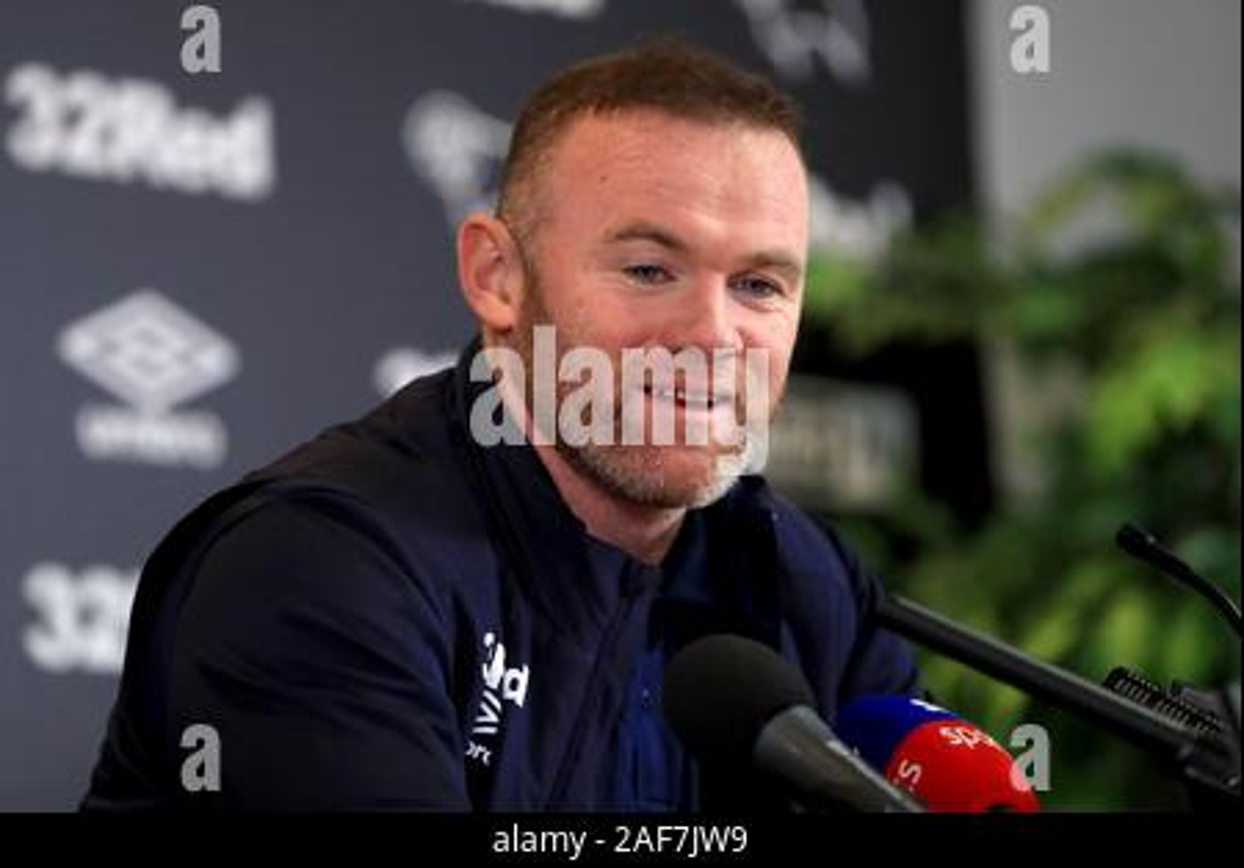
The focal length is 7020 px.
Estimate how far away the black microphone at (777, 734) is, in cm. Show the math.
Opposite edges: (670, 661), (923, 812)
Real span parallel to the image plane ≈ 13.2 cm
Apparent span = √((923 - 670)² + (812 - 661)²) = 295 px
Distance = focal length × real span / apparent span = 7020 × 13.2 / 295 = 314.1 cm
